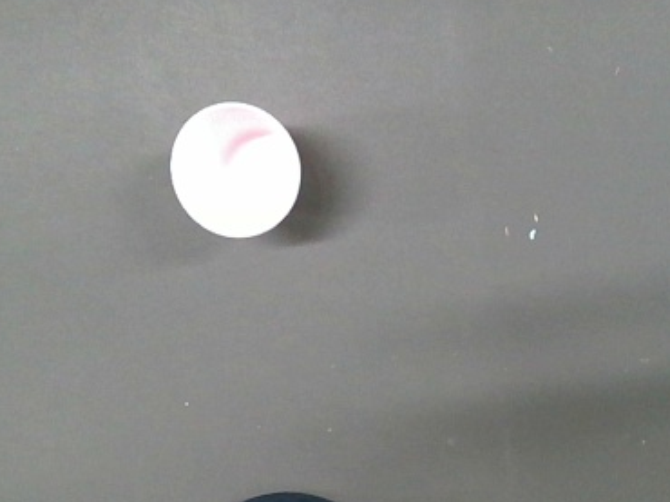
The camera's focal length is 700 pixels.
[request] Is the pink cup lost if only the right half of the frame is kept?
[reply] yes
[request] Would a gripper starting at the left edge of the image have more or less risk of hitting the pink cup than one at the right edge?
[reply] more
